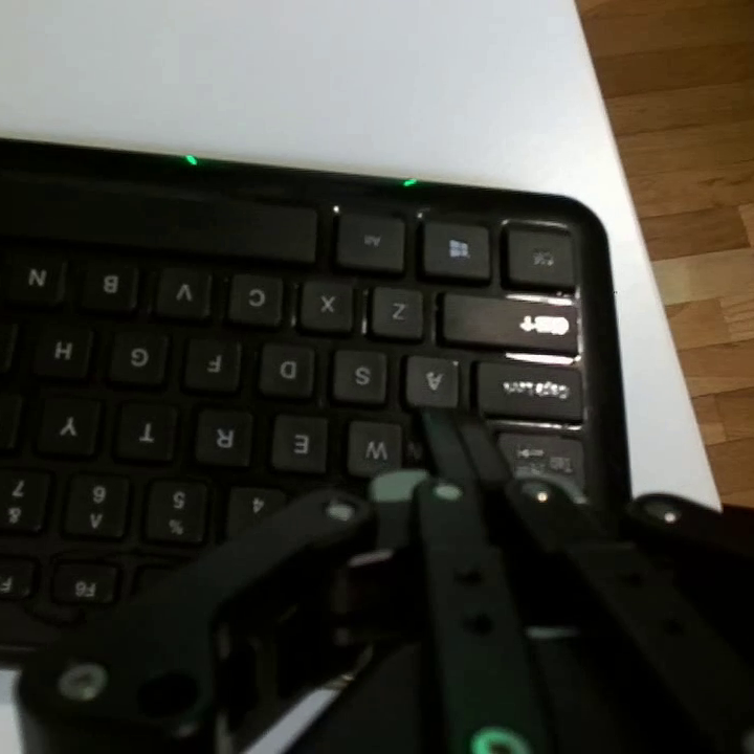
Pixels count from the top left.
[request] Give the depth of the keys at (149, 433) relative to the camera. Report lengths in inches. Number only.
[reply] 7.5
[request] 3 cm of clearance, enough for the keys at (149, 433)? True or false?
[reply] true
